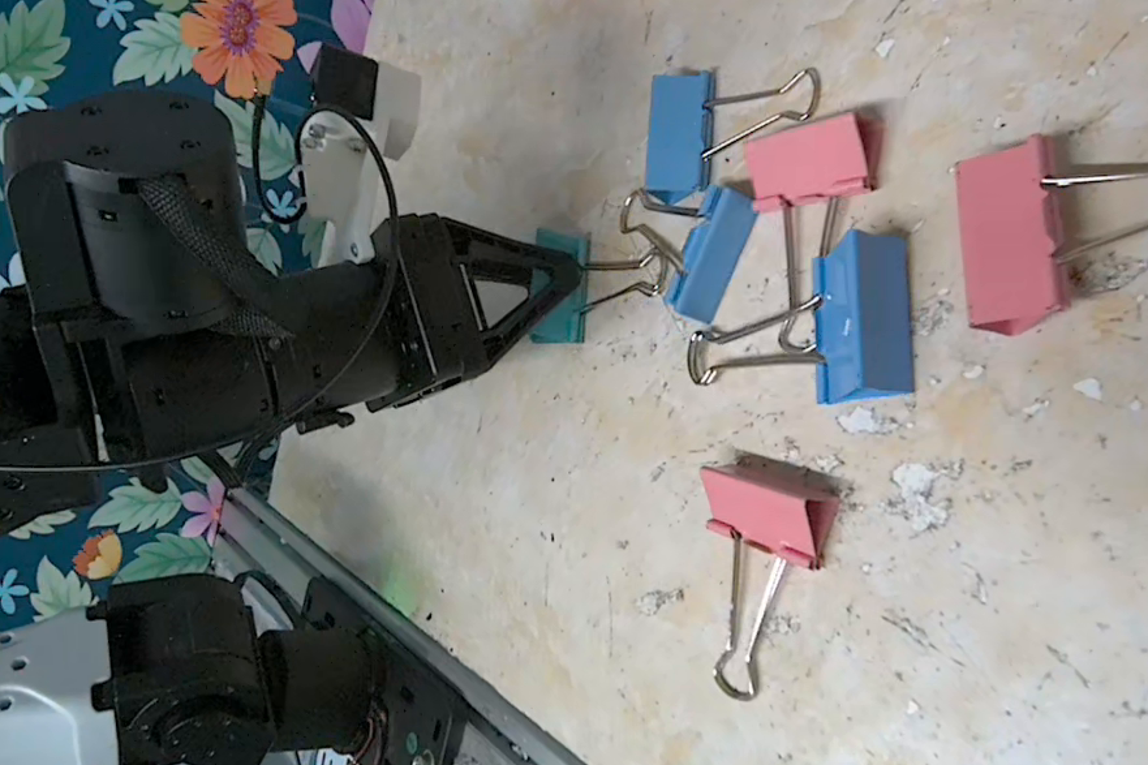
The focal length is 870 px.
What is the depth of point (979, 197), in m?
0.26
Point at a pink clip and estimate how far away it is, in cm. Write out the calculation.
Position in the image: (805, 166)
Endpoints: (752, 173), (865, 150)
Apparent size = sqrt((865 - 752)**2 + (173 - 150)**2) = 115 px
Real size ~ 4.3 cm
Depth = focal length * real size / apparent size = 870 * 4.3 / 115 = 32.5 cm
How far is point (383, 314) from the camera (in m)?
0.34
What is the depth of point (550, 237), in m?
0.46
